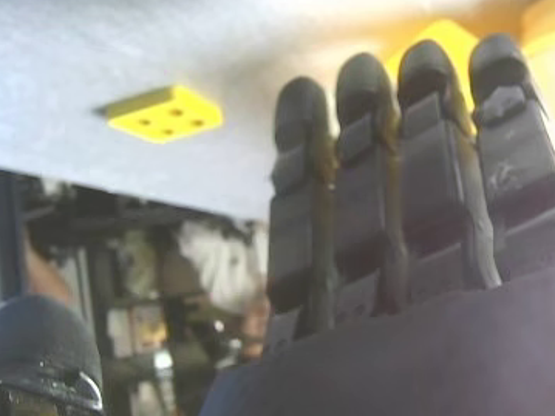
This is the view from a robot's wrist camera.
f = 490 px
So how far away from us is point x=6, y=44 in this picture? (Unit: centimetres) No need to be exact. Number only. 20
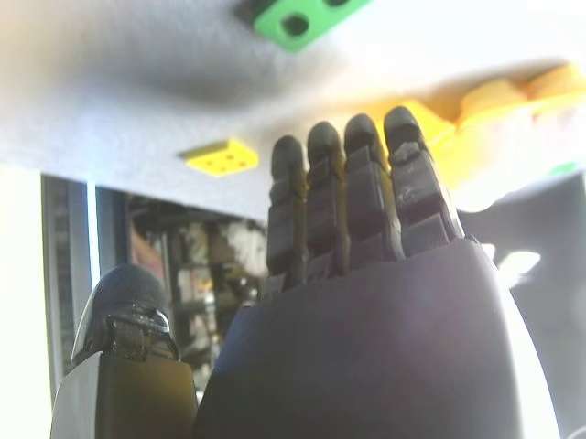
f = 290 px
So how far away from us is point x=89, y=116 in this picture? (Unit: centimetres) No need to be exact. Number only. 17
